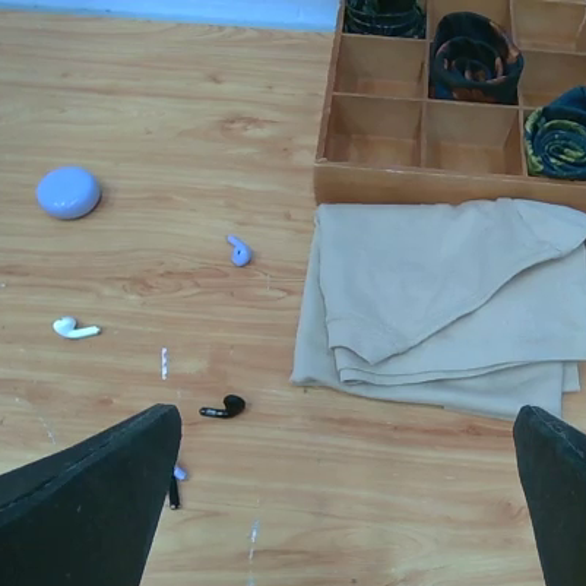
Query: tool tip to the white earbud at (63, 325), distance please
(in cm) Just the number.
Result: 35.8
